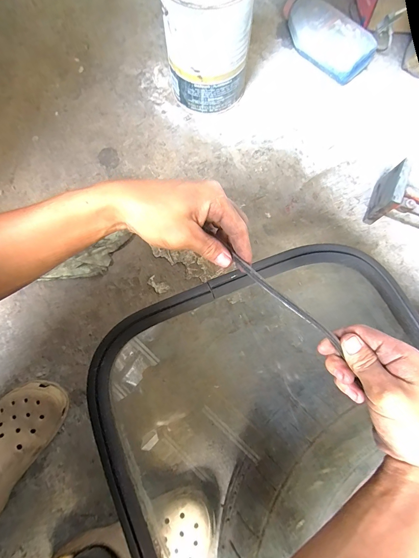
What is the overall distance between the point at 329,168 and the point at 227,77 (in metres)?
0.28

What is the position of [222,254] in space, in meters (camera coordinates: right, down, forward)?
(0.011, -0.021, 0.247)

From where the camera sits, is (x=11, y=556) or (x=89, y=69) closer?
(x=11, y=556)

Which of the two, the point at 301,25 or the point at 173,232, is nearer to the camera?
the point at 173,232

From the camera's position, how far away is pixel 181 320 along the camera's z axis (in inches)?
20.32

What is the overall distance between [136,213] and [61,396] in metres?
0.38

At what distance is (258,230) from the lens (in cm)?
57.3

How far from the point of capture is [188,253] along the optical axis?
0.55 m

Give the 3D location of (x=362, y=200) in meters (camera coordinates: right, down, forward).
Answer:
(0.313, -0.160, 0.596)

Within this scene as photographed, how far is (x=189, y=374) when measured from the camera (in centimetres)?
49.6

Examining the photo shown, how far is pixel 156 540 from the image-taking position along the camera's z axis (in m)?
0.29

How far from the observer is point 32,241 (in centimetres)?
22.4

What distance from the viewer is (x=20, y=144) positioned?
64.2 centimetres

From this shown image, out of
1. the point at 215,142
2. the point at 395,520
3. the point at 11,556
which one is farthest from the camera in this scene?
the point at 215,142

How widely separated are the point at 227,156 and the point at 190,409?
510mm

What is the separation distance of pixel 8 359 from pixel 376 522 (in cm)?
56.8

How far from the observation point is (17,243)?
222 mm

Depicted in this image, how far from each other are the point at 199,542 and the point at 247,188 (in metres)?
0.60

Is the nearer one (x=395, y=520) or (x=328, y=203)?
(x=395, y=520)

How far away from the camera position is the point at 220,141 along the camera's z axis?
627 mm

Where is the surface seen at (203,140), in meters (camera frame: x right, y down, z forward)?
(-0.014, -0.301, 0.626)

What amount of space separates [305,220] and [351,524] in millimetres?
486

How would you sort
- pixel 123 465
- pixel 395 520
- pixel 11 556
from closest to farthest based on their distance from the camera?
1. pixel 395 520
2. pixel 123 465
3. pixel 11 556
